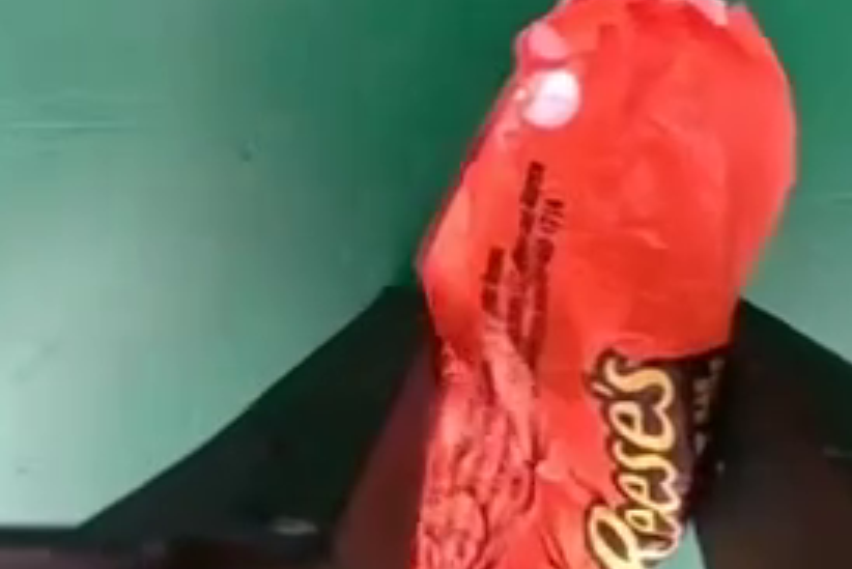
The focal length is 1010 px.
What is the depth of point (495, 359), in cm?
9.2
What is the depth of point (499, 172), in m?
0.089
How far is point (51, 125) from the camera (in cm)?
10.6
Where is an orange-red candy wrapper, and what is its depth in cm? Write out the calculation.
Location: (607, 222)
Opposite edges: (429, 302), (714, 391)
Apparent span = sqrt((714 - 429)^2 + (391 - 302)^2) = 299 px
Physical span ≈ 2.7 cm
Distance = focal length * physical span / apparent span = 1010 * 2.7 / 299 = 9.1 cm
